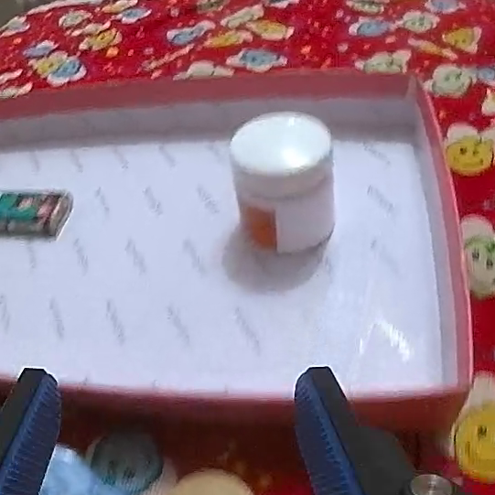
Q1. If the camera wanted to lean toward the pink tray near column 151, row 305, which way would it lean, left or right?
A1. left

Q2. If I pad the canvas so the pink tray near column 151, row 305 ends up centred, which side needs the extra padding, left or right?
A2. left

